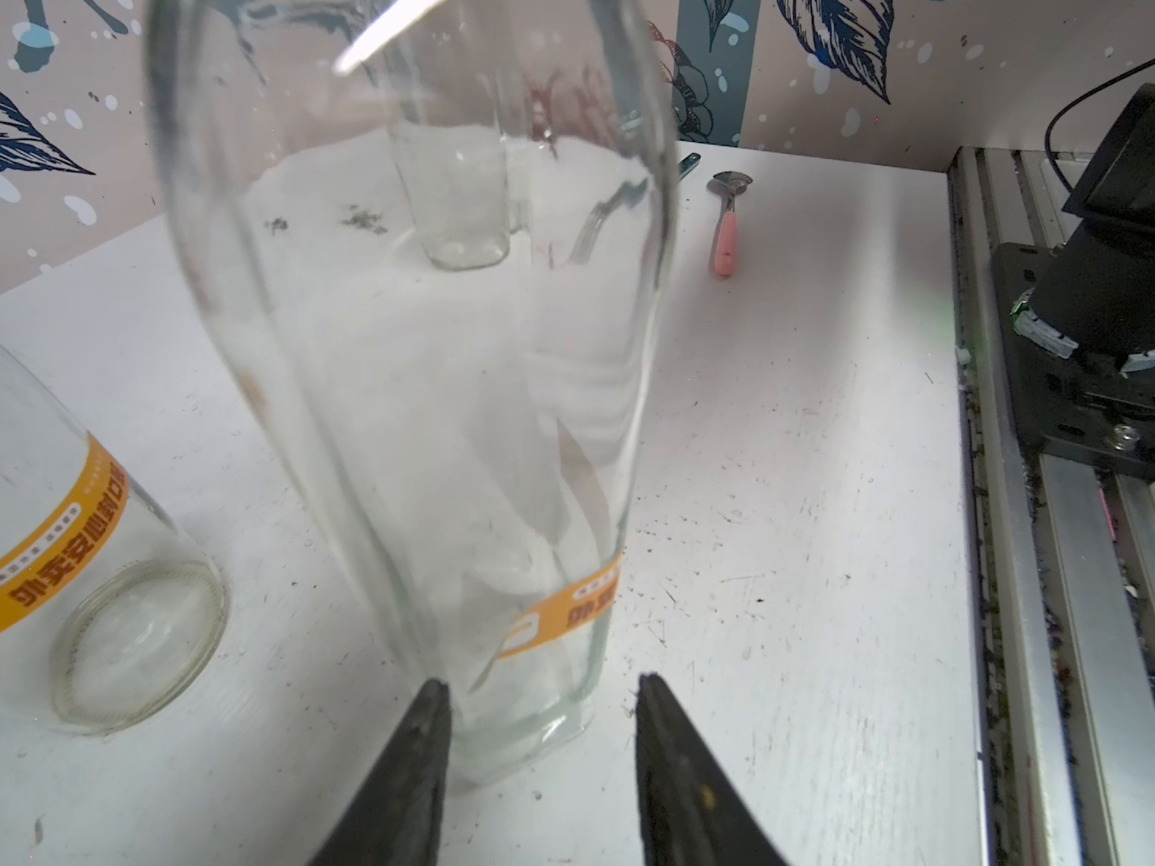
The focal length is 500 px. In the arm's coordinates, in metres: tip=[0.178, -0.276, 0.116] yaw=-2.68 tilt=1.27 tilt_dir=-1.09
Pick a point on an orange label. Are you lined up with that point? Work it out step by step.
Orange label: pixel (39, 566)
Spot straight below the gripper: (561, 813)
Error right in the picture ≈ -0.146 m
Error up in the picture ≈ 0.041 m
Picture right, in the arm's axes = (cos(yaw), sin(yaw)) = (cos(-2.68), sin(-2.68)) = (-0.895, -0.445)
Picture up, in the arm's axes = (-sin(yaw), cos(yaw)) = (0.445, -0.895)
Move = error right × picture right + error up × picture up = -0.146 × (-0.895, -0.445) + 0.041 × (0.445, -0.895) = (0.149, 0.028) m
New position = tip + move = (0.178, -0.276) + (0.149, 0.028) = (0.327, -0.248) m
Length of the move = √(0.149² + 0.028²) = 0.152 m
Lined up (within 0.02 m)? 0.152 ≥ 0.02, so no
